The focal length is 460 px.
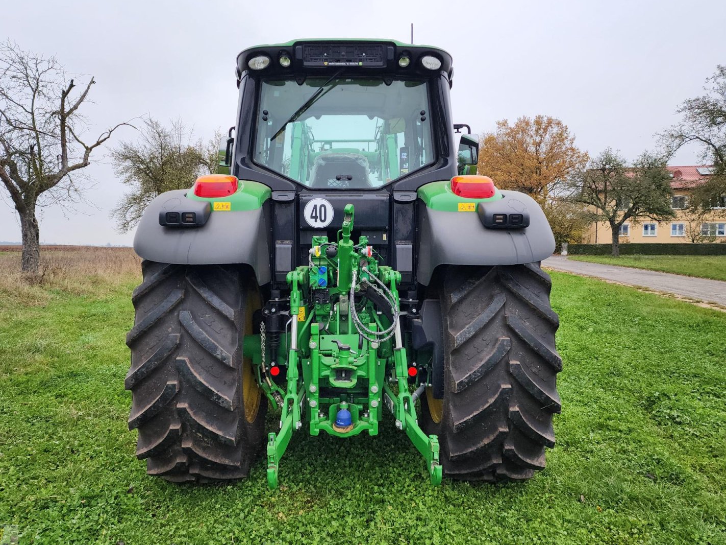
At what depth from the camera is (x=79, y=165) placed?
12.4 meters

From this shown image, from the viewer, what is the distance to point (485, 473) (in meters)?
2.31

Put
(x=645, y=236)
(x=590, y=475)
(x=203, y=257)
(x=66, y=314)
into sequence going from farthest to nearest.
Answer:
(x=645, y=236) → (x=66, y=314) → (x=590, y=475) → (x=203, y=257)

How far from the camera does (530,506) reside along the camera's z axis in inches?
88.0

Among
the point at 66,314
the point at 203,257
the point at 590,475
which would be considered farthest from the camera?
the point at 66,314

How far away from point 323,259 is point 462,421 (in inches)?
40.6

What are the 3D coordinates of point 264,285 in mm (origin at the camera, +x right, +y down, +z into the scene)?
(-582, 77, 2693)

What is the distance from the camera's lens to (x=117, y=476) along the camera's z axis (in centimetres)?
250

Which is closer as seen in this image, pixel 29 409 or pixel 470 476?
pixel 470 476

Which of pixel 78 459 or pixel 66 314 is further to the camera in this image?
pixel 66 314

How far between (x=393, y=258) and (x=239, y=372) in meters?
1.06

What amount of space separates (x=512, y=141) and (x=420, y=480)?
3498cm

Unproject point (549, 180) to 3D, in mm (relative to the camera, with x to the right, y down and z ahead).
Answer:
(12979, -6409, 32419)

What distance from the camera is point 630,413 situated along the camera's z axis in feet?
11.8

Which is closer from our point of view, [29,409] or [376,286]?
[376,286]

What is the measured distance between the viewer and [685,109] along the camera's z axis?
2042 cm

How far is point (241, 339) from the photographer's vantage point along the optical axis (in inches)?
87.5

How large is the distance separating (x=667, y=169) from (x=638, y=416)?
32.8m

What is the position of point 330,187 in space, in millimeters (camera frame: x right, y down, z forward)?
(-195, -514, 2766)

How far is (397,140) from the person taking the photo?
298cm

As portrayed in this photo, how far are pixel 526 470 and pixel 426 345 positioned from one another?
2.51 feet

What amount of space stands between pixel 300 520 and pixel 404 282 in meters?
1.32

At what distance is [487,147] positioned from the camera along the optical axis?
33318 millimetres
